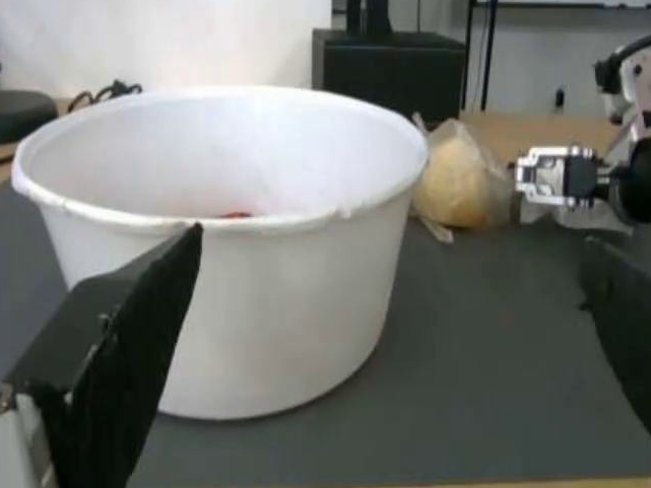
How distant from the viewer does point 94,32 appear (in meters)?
0.783

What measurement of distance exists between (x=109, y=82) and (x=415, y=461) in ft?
2.428

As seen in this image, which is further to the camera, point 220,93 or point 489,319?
point 220,93

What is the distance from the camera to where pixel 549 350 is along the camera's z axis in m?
0.297

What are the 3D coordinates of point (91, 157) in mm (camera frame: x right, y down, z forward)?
(-151, -42, 327)

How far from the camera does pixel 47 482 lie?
0.241 ft

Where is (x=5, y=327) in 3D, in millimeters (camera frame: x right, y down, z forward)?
(-192, 38, 302)

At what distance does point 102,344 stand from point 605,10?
3399mm

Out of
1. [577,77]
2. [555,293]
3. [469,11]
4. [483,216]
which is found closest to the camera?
[555,293]

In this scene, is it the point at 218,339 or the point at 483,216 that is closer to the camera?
the point at 218,339

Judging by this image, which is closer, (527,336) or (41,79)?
(527,336)

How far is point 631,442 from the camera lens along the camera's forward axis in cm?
23.9

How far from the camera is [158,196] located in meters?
0.372

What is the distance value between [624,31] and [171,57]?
3.172 m

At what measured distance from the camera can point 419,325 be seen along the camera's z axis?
1.047 feet

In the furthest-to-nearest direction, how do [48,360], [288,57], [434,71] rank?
[288,57] → [434,71] → [48,360]

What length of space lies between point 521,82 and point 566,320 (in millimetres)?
3117

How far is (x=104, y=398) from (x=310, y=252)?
136 millimetres

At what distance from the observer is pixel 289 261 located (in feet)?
0.704

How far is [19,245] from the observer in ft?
1.275

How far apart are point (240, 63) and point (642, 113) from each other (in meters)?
0.594

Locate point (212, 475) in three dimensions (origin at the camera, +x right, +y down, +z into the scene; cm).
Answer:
(-5.3, 8.2, 23.2)

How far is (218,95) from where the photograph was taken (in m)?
0.391
